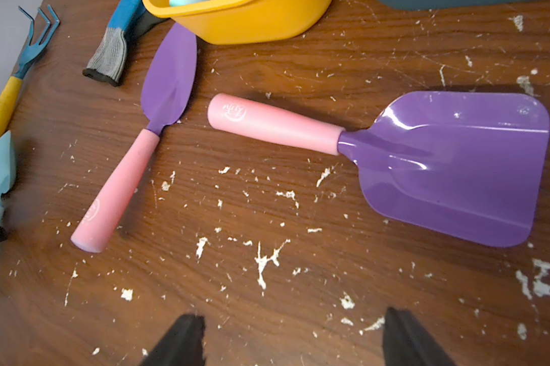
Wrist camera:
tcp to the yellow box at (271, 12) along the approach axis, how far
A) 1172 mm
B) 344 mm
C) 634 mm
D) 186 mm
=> D)
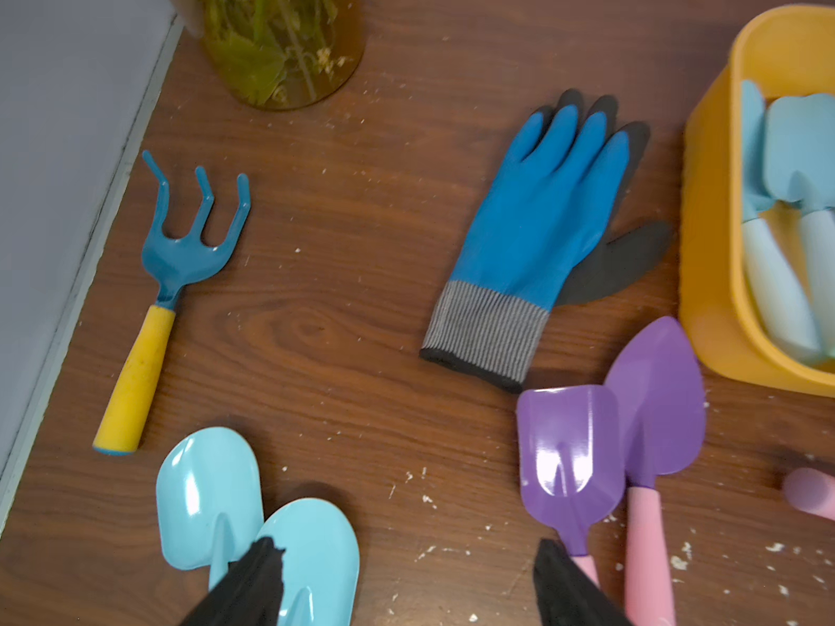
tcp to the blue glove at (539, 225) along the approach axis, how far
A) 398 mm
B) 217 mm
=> B)
